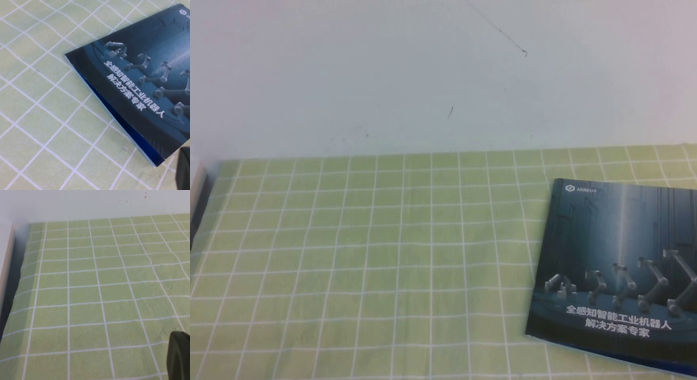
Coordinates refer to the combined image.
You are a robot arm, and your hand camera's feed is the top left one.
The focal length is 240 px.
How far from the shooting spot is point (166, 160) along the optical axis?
329 millimetres

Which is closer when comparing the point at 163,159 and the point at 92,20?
the point at 163,159

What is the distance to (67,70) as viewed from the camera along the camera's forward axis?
1.225 feet

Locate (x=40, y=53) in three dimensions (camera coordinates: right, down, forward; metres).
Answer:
(-0.085, -0.064, 0.379)

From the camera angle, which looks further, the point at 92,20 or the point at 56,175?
the point at 92,20

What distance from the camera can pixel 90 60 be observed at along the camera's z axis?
0.385 meters

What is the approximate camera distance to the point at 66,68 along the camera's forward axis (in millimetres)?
374

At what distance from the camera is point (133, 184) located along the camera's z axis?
0.308 m

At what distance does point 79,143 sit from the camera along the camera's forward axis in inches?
12.65

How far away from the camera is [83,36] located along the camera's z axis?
0.411 metres

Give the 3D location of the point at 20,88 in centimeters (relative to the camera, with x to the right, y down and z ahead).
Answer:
(-10.5, -0.9, 34.5)

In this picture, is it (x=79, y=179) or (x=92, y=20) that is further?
(x=92, y=20)

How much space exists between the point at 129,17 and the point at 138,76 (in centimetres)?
14.4

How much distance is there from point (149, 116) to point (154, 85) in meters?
0.058

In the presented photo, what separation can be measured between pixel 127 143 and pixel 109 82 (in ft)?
0.312

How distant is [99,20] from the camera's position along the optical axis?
437 millimetres

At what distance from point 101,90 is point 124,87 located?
0.116 feet
